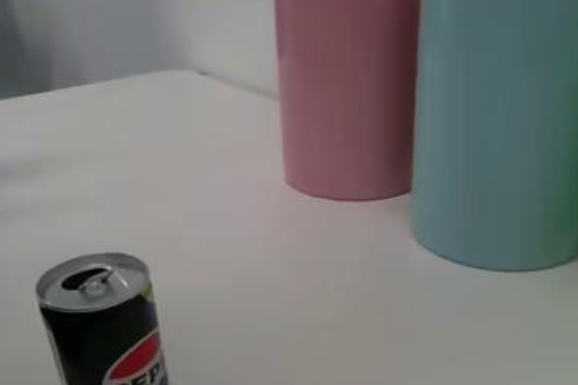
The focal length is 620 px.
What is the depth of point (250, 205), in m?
0.618
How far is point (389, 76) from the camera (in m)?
0.558
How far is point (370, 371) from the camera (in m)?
0.394
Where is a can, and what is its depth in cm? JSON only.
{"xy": [103, 333], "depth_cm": 28.0}
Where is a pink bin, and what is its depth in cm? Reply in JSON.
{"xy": [346, 35], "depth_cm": 53.8}
